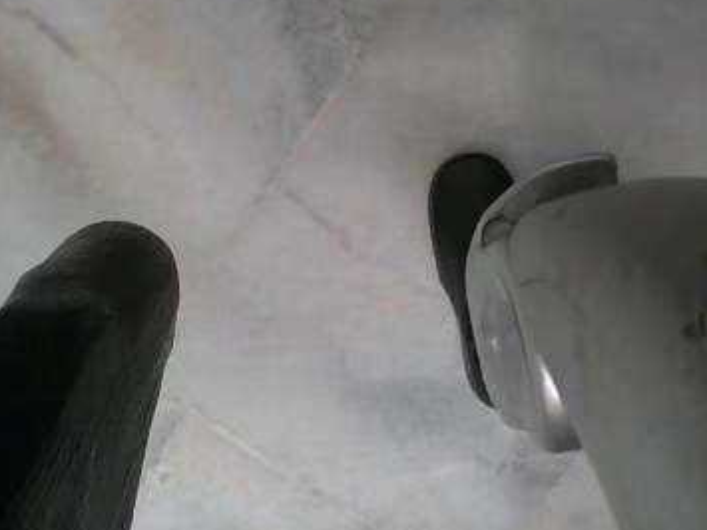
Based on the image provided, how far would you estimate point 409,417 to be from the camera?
23.83 inches

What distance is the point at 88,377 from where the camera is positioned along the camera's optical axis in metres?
0.071

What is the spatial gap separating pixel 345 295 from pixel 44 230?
0.731 feet

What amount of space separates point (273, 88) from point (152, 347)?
49.3cm

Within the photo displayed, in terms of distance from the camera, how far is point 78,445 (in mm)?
68

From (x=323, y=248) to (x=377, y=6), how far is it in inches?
6.82

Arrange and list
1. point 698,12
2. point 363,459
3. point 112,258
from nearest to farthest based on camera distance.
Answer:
point 112,258 < point 698,12 < point 363,459

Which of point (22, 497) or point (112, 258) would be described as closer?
point (22, 497)

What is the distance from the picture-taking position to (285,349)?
1.972 feet

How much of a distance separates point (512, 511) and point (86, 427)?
0.588m

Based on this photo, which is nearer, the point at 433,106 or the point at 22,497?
the point at 22,497

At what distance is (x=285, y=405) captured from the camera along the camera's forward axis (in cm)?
60.9

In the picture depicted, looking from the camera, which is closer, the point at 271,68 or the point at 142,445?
the point at 142,445

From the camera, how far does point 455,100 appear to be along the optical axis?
558 mm

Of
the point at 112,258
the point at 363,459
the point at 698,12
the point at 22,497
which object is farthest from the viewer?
the point at 363,459

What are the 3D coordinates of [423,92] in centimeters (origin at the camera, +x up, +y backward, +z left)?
(12.0, -55.9, -4.9)

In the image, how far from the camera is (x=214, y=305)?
1.961 feet

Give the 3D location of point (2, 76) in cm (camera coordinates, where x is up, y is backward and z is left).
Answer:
(13.3, -57.4, 24.8)

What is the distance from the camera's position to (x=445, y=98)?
1.832 feet

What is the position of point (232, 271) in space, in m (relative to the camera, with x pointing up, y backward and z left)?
(-0.005, -0.592, 0.088)

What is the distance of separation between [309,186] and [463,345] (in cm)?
16.0

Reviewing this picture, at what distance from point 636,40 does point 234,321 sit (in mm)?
347

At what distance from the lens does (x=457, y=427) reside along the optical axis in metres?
0.604
